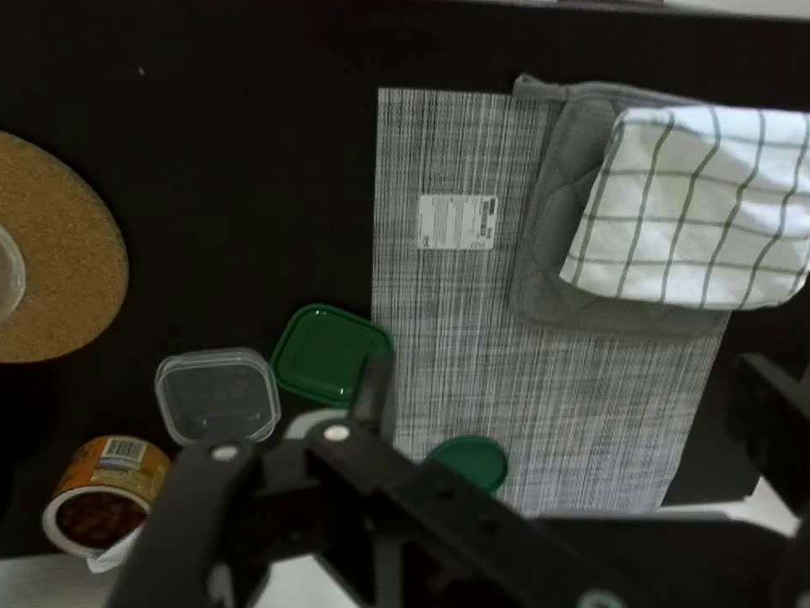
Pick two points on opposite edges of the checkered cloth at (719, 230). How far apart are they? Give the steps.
True size ~ 16.1 cm
Edges: (709, 308), (735, 108)
Apparent size = sqrt((735 - 709)**2 + (308 - 108)**2) = 202 px
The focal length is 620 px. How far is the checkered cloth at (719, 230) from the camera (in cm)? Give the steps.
Distance from the camera = focal length * true size / apparent size = 620 * 16.1 / 202 = 49.4 cm
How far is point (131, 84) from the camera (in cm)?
39.9
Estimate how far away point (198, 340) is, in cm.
50.2
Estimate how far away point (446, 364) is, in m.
0.550
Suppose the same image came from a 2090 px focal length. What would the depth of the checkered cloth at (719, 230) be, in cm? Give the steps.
Distance from the camera = focal length * true size / apparent size = 2090 * 16.1 / 202 = 166.6 cm
